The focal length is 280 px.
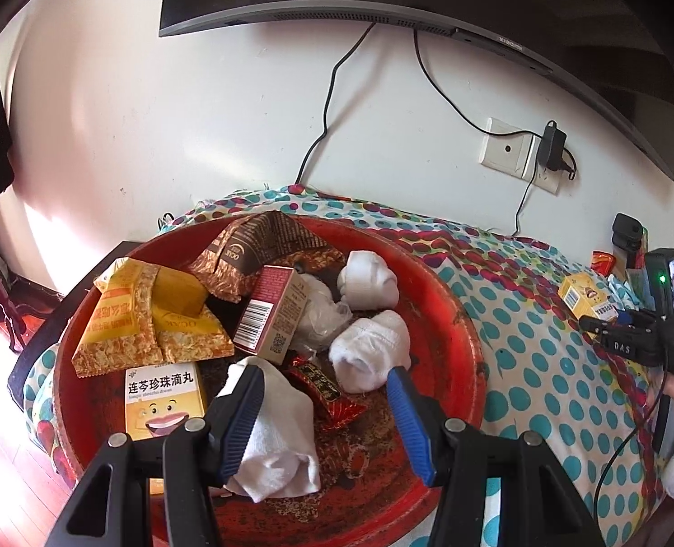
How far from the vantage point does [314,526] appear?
0.11 m

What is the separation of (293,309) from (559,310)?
1.200 ft

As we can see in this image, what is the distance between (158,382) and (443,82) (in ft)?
1.66

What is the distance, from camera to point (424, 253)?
36.1 centimetres

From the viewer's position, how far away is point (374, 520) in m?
0.10

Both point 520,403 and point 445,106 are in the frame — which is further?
point 445,106

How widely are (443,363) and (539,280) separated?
286 mm

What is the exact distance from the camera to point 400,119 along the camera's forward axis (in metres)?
0.39

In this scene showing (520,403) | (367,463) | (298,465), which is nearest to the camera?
(298,465)

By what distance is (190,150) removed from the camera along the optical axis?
45.3 centimetres

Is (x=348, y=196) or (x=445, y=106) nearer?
(x=445, y=106)

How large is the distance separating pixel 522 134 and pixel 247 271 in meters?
0.48

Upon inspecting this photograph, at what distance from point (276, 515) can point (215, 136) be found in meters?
0.55

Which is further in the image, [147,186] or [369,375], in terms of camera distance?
[147,186]

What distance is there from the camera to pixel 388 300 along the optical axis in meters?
0.23

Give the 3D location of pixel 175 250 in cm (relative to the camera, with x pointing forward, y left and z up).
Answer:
(27.3, 17.9, 2.9)

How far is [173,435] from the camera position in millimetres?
59

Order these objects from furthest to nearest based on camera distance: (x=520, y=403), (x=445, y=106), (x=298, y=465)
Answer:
(x=445, y=106), (x=520, y=403), (x=298, y=465)

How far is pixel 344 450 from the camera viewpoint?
0.15 metres

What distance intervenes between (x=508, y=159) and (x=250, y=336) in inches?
18.70

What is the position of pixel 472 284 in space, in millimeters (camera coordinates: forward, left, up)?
(318, -170, -11)

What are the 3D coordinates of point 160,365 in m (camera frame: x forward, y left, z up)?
(0.146, 0.114, -0.058)

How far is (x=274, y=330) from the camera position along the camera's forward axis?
0.18 m
